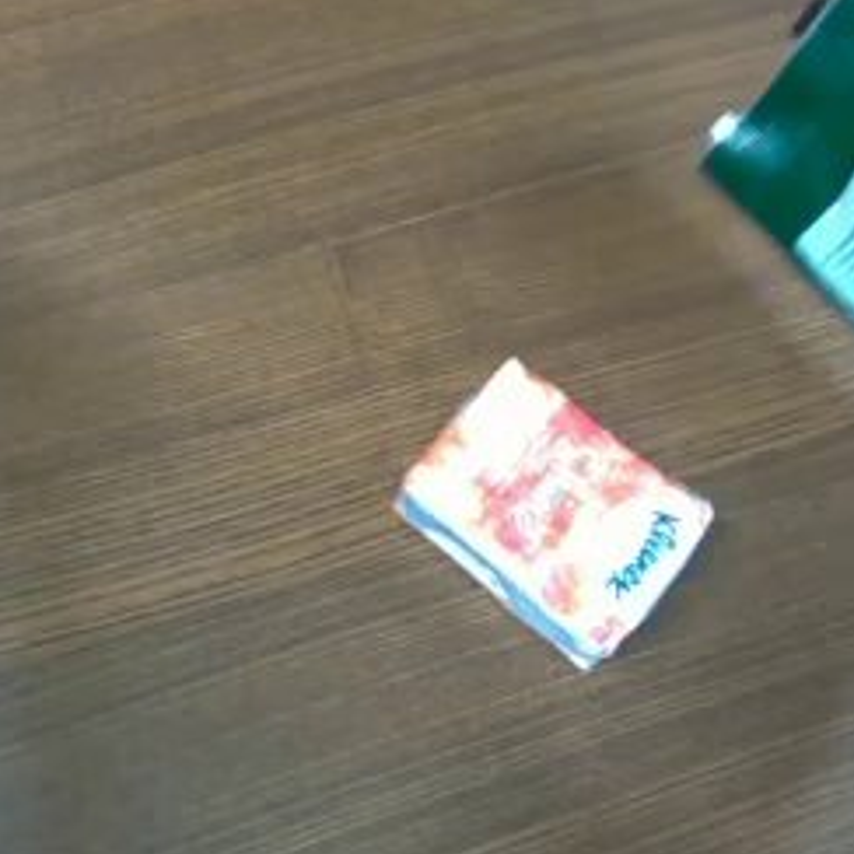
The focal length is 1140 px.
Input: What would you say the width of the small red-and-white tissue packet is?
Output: 74mm
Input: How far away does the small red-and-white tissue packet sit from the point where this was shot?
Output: 314mm
